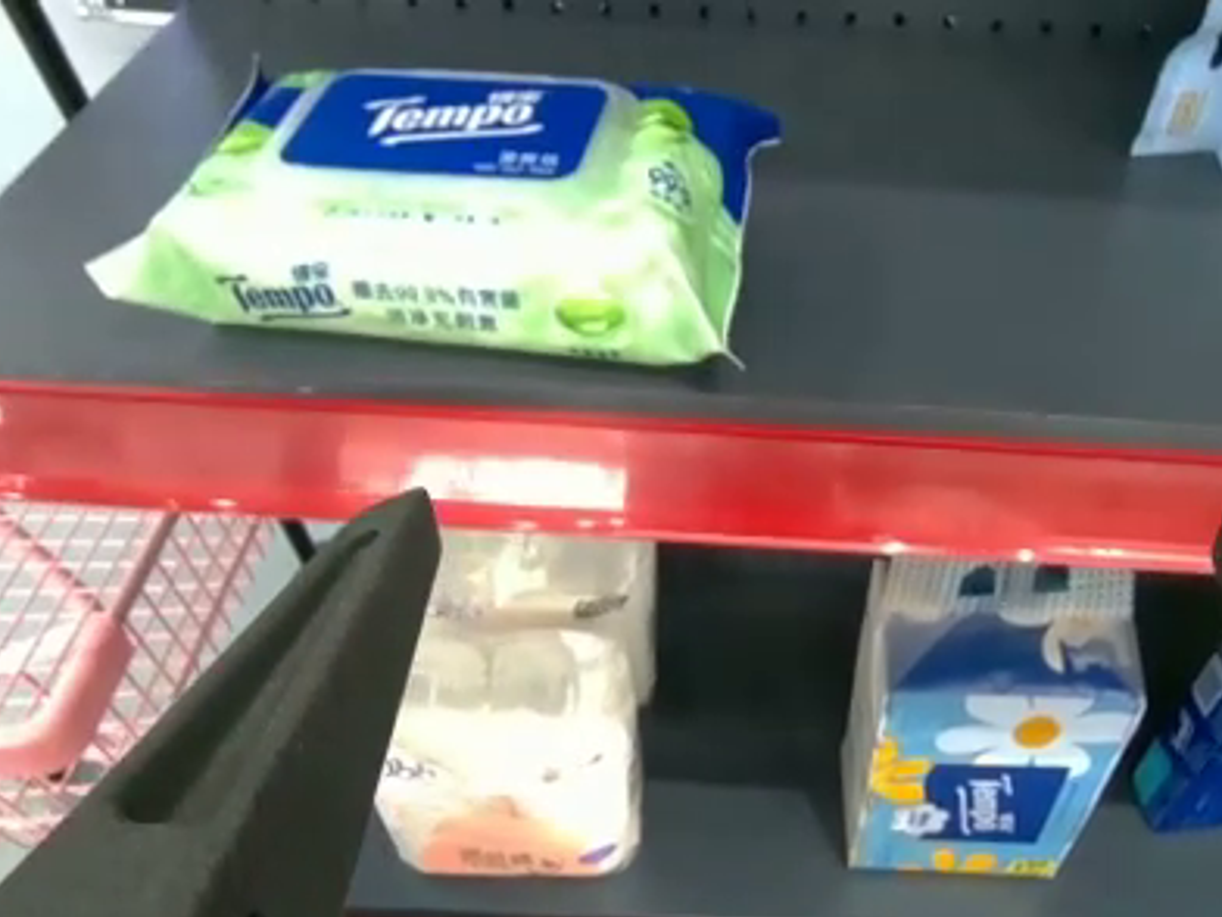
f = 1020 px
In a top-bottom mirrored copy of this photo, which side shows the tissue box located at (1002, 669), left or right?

Right

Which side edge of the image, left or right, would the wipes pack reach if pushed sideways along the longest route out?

Right

